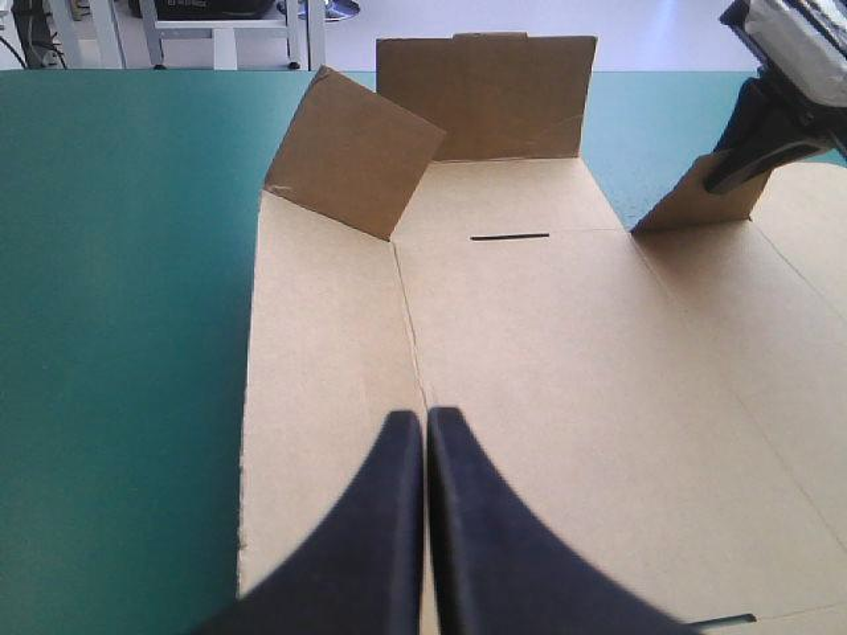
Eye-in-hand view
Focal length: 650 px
> which way to nudge the arm for the box at (649, 377), left or right
Reply in plain English.
The box at (649, 377) is positioned to the gripper's right.
> In this picture, how far from the camera is the box at (649, 377) in centimetres? Reply in plain English.
The box at (649, 377) is at a depth of 38.5cm.
